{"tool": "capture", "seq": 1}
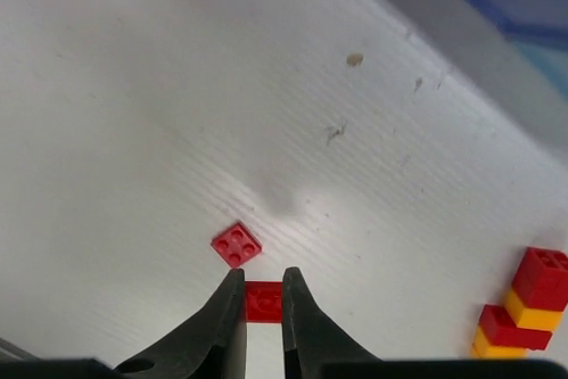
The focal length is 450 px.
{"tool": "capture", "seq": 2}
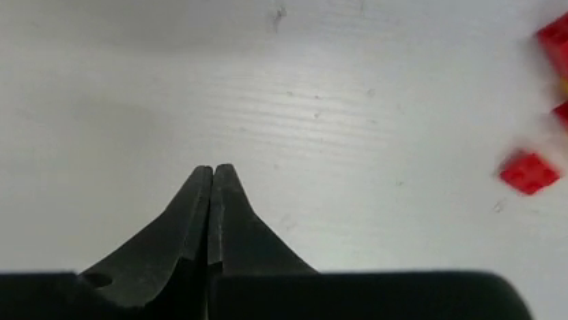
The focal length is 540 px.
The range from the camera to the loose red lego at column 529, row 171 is twenty-one centimetres.
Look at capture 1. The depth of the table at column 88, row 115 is seventeen centimetres.
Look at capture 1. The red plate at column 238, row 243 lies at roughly nineteen centimetres from the camera.
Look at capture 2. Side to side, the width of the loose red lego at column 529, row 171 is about two centimetres.
